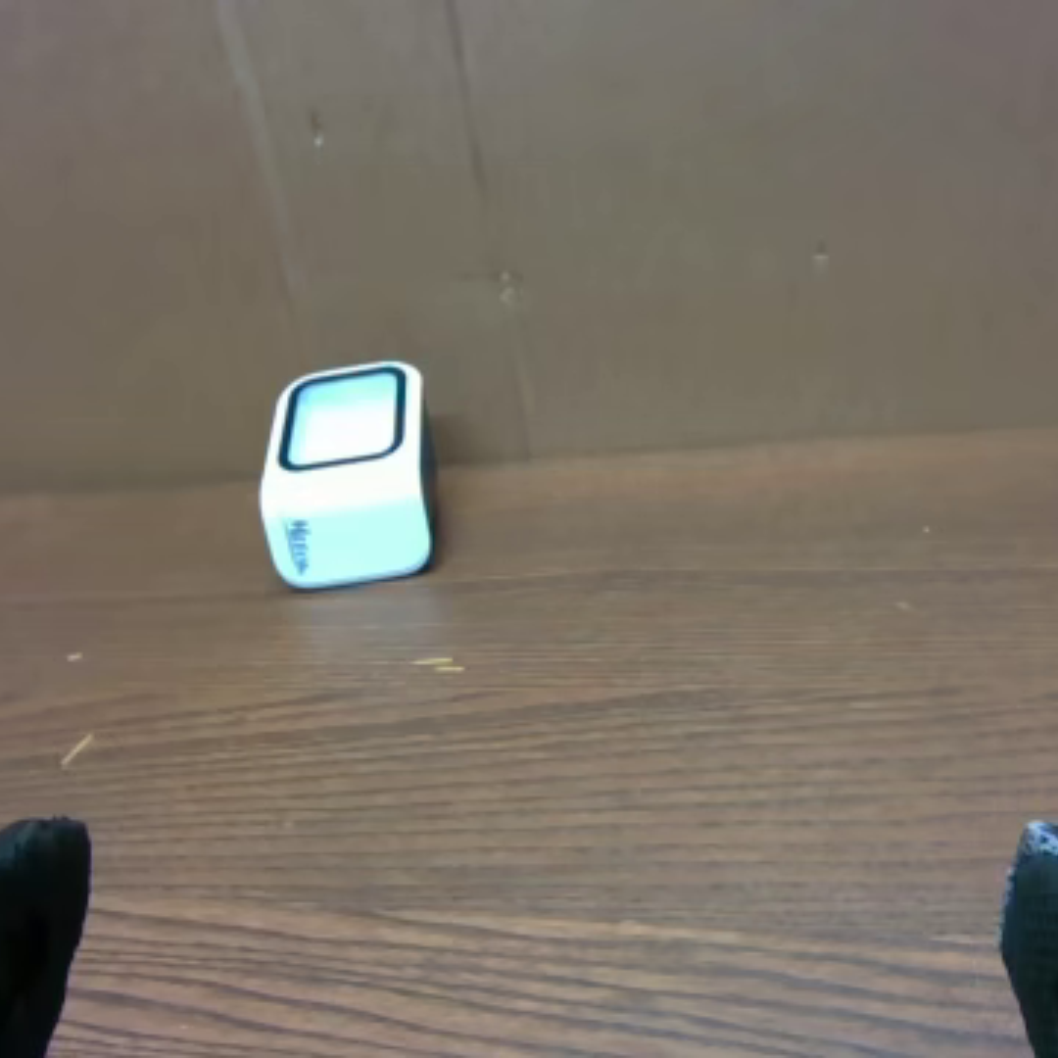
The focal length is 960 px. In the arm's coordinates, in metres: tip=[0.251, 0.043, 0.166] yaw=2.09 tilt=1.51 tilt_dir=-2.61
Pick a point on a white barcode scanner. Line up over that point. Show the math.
White barcode scanner: pixel (348, 483)
Going straight down, the gripper lands: below the picture
Offset right in the picture ≈ -0.128 m
Offset up in the picture ≈ 0.399 m
Picture right, in the arm's axes = (cos(yaw), sin(yaw)) = (cos(2.09), sin(2.09)) = (-0.496, 0.868)
Picture up, in the arm's axes = (-sin(yaw), cos(yaw)) = (-0.868, -0.496)
Move = offset right × picture right + offset up × picture up = -0.128 × (-0.496, 0.868) + 0.399 × (-0.868, -0.496) = (-0.283, -0.309) m
Target = tip + move = (0.251, 0.043) + (-0.283, -0.309) = (-0.032, -0.266) m
Distance to move = √((-0.283)² + (-0.309)²) = 0.419 m
Already lined up (within 0.02 m)? 0.419 ≥ 0.02, so no
